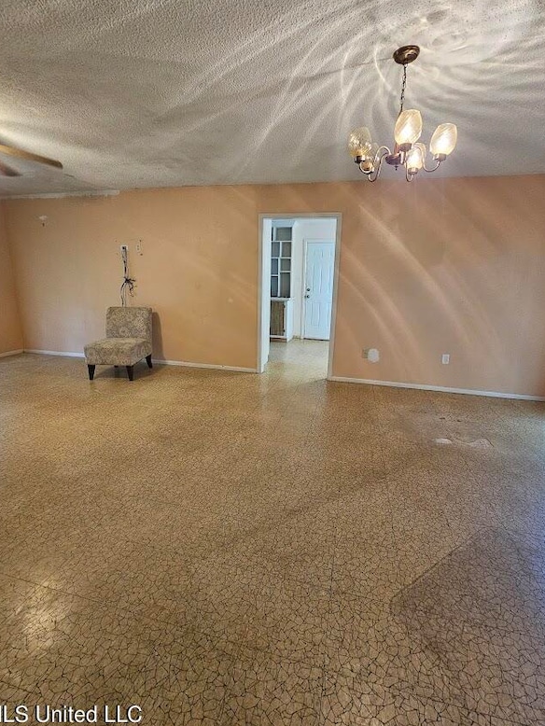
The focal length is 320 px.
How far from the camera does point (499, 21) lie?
129 centimetres

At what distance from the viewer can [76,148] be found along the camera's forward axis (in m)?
2.81

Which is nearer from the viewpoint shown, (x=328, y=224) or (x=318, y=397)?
(x=318, y=397)

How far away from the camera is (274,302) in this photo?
249 inches

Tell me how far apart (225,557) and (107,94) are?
2.75 metres

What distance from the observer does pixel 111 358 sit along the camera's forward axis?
3941 millimetres

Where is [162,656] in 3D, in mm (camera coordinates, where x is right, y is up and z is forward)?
(-393, -1053, 1191)

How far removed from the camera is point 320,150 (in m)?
2.69

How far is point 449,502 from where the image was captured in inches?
77.6

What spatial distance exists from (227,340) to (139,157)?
2.29m

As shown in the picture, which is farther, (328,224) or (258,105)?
(328,224)

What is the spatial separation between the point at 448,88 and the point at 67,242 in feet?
16.6

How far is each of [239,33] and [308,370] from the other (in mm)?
3602

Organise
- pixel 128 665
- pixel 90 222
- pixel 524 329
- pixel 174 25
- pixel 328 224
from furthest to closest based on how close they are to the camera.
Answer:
pixel 328 224 > pixel 90 222 > pixel 524 329 > pixel 174 25 > pixel 128 665

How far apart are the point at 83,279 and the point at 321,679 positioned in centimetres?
531

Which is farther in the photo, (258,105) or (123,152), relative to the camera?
(123,152)

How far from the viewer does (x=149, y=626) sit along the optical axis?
1289 millimetres

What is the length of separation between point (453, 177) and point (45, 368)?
5718mm

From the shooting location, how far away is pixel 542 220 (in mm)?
3215

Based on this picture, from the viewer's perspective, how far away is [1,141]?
265 cm

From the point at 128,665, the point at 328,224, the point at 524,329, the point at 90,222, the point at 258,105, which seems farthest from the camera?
the point at 328,224

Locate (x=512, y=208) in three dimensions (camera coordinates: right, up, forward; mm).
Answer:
(2559, 1650, 3256)

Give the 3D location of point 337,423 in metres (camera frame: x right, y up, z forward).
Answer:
(0.61, -0.55, 2.98)
